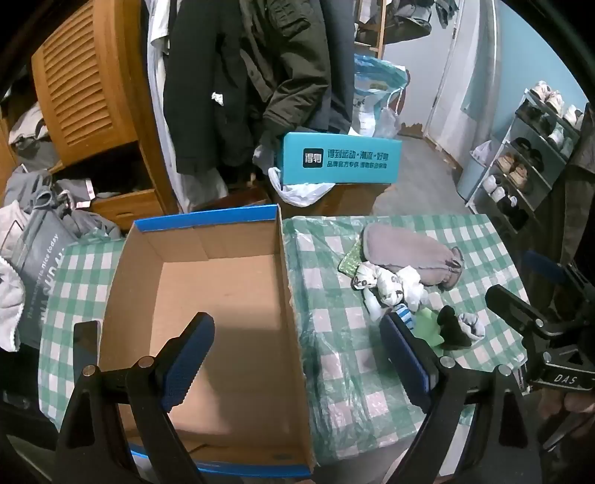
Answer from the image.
Judge whether the spot at (483, 307) lies more than 79 cm away from the camera. Answer: no
distance from the spot at (483, 307) to the spot at (410, 187)? In cm, please. Answer: 97.1
How far would I have to move to get from the spot at (177, 328) to the spot at (226, 382) in a straight line? In cm, please. Answer: 11.0
Looking at this photo, what's the depth of the spot at (415, 429)? In cm, please. Answer: 21.4
